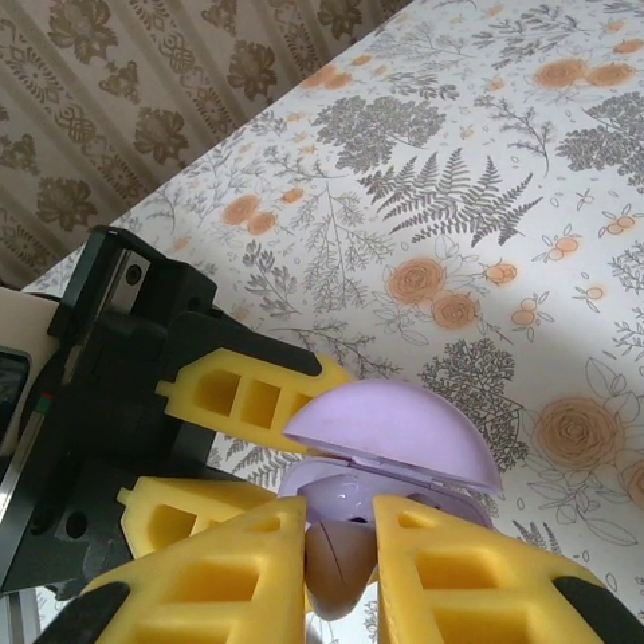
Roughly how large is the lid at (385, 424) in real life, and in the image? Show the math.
True size ≈ 3.8 cm
Endpoints: (308, 403), (490, 453)
Size in pixels = √((490 − 308)² + (453 − 403)²) = 189 px
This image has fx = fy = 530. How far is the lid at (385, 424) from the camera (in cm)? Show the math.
Distance from the camera = focal length × true size ÷ size in pixels = 530 × 3.8 ÷ 189 = 10.7 cm
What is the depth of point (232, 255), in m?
0.463
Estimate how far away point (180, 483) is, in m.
0.126
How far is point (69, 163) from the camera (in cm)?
60.2
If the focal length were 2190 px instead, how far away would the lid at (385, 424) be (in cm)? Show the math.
Distance from the camera = focal length × true size ÷ size in pixels = 2190 × 3.8 ÷ 189 = 44.0 cm
